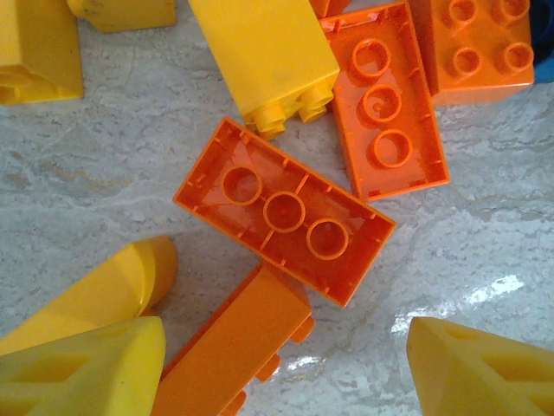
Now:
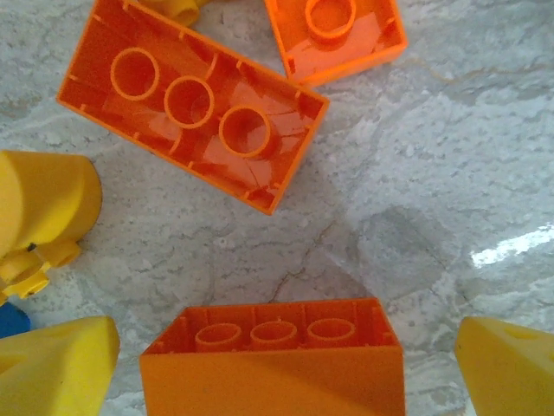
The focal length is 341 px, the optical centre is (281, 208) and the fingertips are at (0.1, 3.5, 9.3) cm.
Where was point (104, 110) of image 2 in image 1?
[210, 210]
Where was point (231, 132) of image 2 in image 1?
[315, 237]
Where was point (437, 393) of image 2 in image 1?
out of view
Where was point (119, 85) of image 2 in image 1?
[227, 192]
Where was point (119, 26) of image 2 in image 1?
[231, 146]
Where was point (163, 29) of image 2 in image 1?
[269, 154]
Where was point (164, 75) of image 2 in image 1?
[265, 188]
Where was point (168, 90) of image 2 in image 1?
[268, 201]
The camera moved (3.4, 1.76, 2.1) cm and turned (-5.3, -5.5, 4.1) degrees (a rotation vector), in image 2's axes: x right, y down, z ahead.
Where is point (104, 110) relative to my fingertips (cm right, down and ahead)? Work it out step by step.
Match in image 1: (210, 210)
Lens distortion: small
With the camera's turn undone = (210, 210) rotated by (5.3, 5.5, -4.1) degrees = (243, 182)
Disparity in x = 243 - 104 = 139 px
Pixels from centre = 243 - 281 = -38 px
Depth = (focal length * move right - pixels from centre * move ahead) / disparity = (341 * 3.4 - (-38) * 2.1) / 139 = (1159.4 - (-79.8)) / 139 = 1239.2 / 139 = 8.9 cm
Right of the camera = (x - centre x) * depth / focal length = (104 - 281) * 8.9 / 341 = -4.6 cm
Down from the camera = (y - centre y) * depth / focal length = (110 - 208) * 8.9 / 341 = -2.6 cm
Offset = (right, down, depth) - fingertips = (-4.6, -2.6, 8.9) - (0.1, 3.5, 9.3) = (-4.7, -6.1, -0.4) cm
Between the fingers? no
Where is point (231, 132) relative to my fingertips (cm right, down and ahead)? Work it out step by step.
Match in image 1: (315, 237)
Lens distortion: small
With the camera's turn undone = (315, 237) rotated by (5.3, 5.5, -4.1) degrees = (349, 202)
Disparity in x = 349 - 231 = 118 px
Pixels from centre = 349 - 281 = 68 px
Depth = (focal length * move right - pixels from centre * move ahead) / disparity = (341 * 3.4 - 68 * 2.1) / 118 = (1159.4 - 142.8) / 118 = 1016.6 / 118 = 8.6 cm
Right of the camera = (x - centre x) * depth / focal length = (231 - 281) * 8.6 / 341 = -1.3 cm
Down from the camera = (y - centre y) * depth / focal length = (132 - 208) * 8.6 / 341 = -1.9 cm
Offset = (right, down, depth) - fingertips = (-1.3, -1.9, 8.6) - (0.1, 3.5, 9.3) = (-1.4, -5.4, -0.7) cm
Between the fingers? no
